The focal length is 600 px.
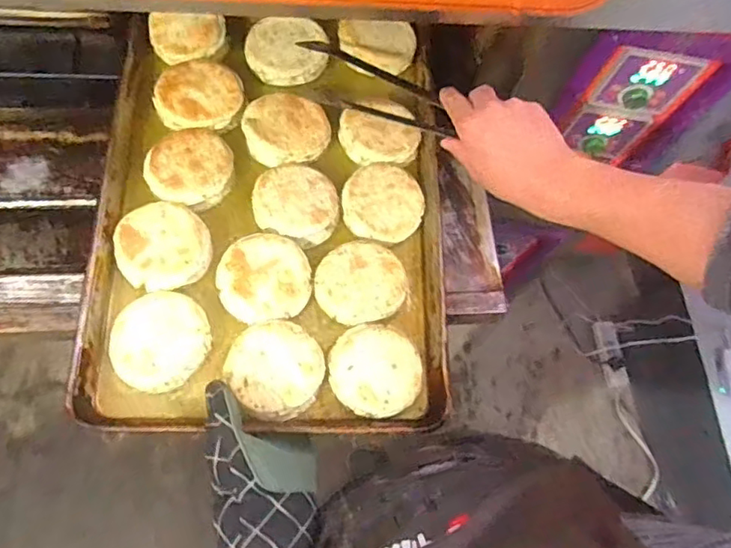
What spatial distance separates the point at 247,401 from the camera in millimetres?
626

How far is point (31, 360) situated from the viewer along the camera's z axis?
4.598 feet

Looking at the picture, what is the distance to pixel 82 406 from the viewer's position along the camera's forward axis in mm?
601

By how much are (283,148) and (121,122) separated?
0.20 metres

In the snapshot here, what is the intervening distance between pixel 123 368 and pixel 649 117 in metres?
0.68

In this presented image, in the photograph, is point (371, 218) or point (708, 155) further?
point (708, 155)

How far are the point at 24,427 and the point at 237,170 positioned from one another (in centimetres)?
99.3

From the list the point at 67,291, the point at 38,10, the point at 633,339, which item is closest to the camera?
the point at 67,291

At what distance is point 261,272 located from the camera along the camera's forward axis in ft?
2.22

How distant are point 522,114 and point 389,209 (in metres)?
0.23

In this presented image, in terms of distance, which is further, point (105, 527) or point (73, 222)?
point (105, 527)

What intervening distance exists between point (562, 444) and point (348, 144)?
1145 millimetres

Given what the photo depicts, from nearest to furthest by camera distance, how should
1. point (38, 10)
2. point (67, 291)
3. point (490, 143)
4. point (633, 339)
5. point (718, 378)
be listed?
point (490, 143) → point (67, 291) → point (38, 10) → point (718, 378) → point (633, 339)

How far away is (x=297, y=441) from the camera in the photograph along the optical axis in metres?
0.63

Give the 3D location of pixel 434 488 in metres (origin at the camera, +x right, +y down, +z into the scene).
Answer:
(0.057, 0.178, 0.495)

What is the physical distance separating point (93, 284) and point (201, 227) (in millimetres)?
130

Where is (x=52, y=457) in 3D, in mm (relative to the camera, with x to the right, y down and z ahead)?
(-701, 412, 1346)

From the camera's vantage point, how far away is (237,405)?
61.4 cm

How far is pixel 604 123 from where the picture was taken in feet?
2.47

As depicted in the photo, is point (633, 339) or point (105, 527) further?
point (633, 339)

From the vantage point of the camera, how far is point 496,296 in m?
0.74

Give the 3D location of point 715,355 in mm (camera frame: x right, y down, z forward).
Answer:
(701, 164, 1192)

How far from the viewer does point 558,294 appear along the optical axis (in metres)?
1.59
